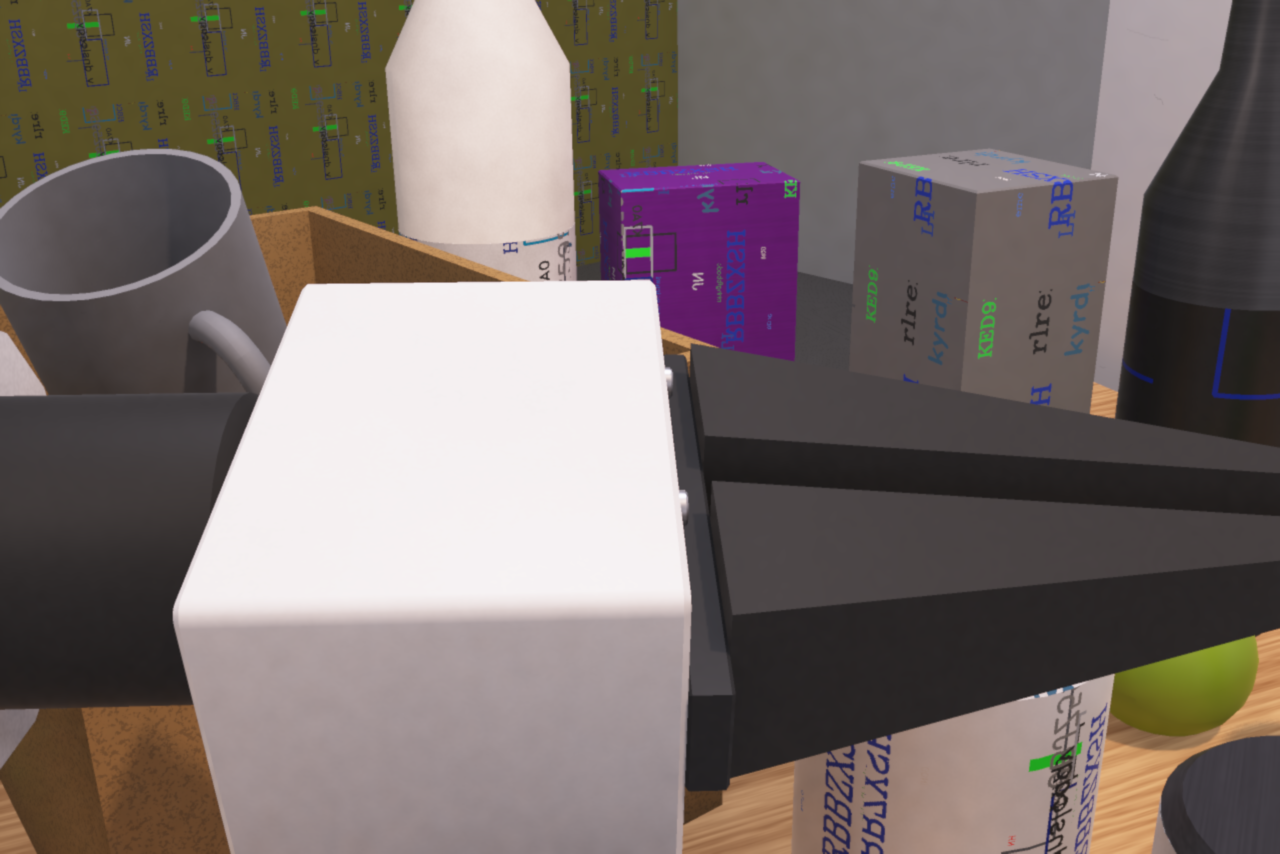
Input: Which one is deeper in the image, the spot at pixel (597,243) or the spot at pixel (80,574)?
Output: the spot at pixel (597,243)
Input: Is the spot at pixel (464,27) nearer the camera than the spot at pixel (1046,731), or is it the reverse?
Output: the spot at pixel (1046,731)
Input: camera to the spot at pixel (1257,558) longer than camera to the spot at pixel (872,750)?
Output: no
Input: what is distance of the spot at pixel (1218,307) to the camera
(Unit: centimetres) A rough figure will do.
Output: 50 centimetres
